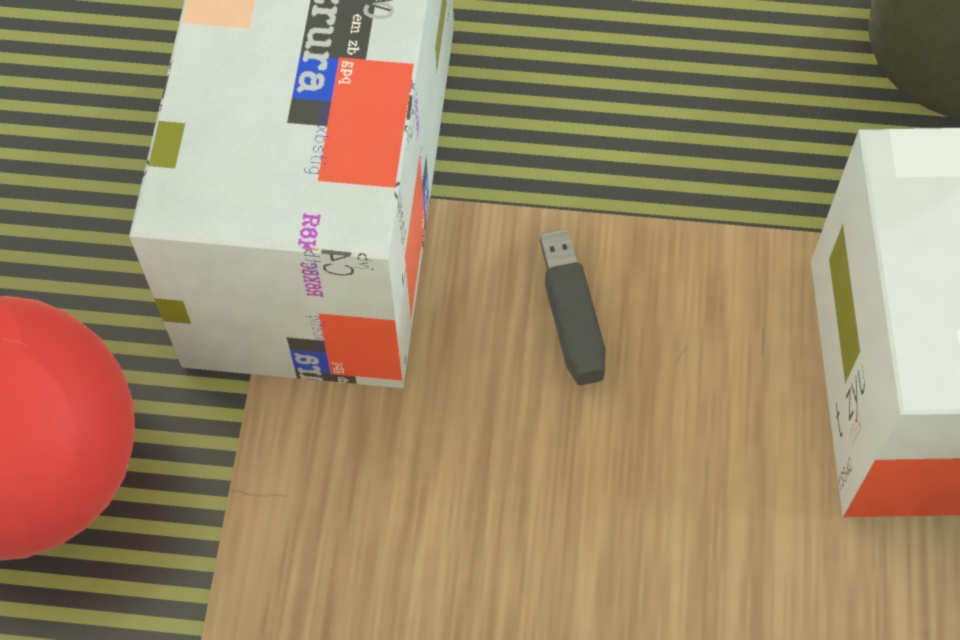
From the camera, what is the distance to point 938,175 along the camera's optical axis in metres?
0.39

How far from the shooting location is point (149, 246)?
383 millimetres

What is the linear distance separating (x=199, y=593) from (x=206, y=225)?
0.10 metres

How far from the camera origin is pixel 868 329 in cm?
39.1

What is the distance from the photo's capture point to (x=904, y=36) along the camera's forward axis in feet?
1.52

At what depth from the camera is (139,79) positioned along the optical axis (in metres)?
0.49

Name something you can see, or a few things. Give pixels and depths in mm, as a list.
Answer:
- plug [572, 309]: 439 mm

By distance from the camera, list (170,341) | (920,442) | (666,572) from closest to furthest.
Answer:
(920,442)
(666,572)
(170,341)

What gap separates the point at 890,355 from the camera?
1.217 ft

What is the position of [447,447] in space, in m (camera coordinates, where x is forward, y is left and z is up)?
(0.434, 0.009, -0.034)

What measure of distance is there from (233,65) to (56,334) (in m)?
0.08

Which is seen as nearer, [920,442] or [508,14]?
[920,442]

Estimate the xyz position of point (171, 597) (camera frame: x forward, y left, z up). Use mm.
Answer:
(416, 79, -71)

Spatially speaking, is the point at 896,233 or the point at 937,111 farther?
the point at 937,111

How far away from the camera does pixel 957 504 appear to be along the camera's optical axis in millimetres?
416

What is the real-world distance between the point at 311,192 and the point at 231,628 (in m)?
0.11

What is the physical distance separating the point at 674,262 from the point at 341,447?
0.354ft

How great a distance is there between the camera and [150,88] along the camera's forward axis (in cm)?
48.7
